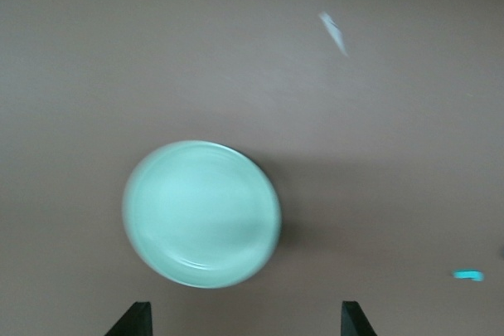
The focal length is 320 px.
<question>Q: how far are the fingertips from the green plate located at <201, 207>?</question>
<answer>28.8 cm</answer>
